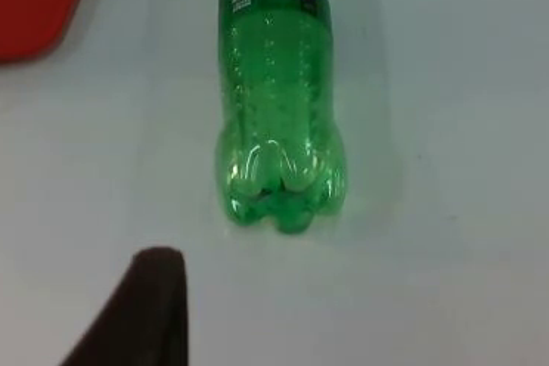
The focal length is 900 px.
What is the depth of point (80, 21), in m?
0.535
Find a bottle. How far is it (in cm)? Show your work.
Pixel: (281, 158)
Endpoints: (219, 46), (331, 46)
Apparent span = 331 − 219 = 112 px
Real span ≈ 5.7 cm
Depth = focal length × real span ÷ apparent span = 900 × 5.7 ÷ 112 = 45.8 cm
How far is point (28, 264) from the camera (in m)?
0.434
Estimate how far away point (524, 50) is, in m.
0.498
